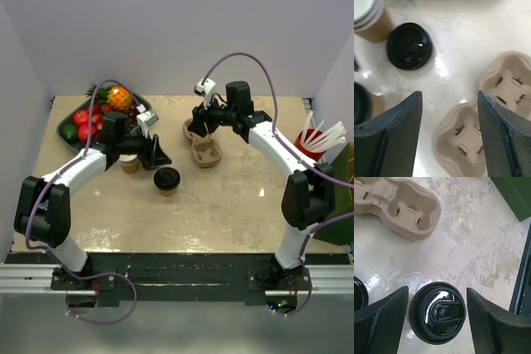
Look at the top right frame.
(1) Still short of the loose lid at (409, 45) after the jaws advance 80 mm straight ahead?
a) No
b) Yes
Solution: b) Yes
(2) Looking down from my wrist, is the loose lid at (409, 45) off to my left?
a) Yes
b) No
Solution: a) Yes
